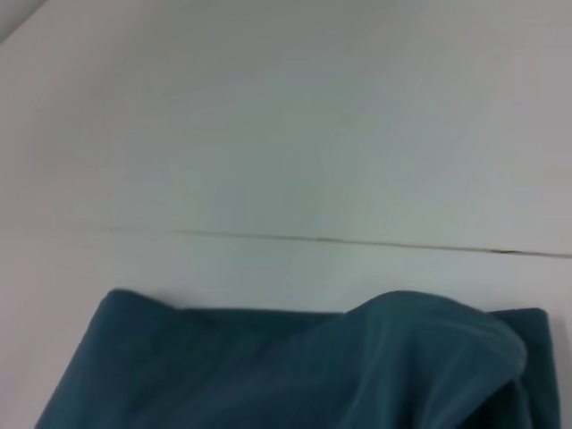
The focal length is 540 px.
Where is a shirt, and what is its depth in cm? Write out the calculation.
Location: (295, 375)
Opposite edges: (72, 359), (553, 359)
Size in the image = 553 - 72 = 481 px
True size: about 24.4 cm
Distance from the camera = focal length * true size / size in the image = 540 * 24.4 / 481 = 27.4 cm
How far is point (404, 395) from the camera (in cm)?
21.9
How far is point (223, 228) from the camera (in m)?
0.391
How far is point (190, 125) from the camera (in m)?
0.500
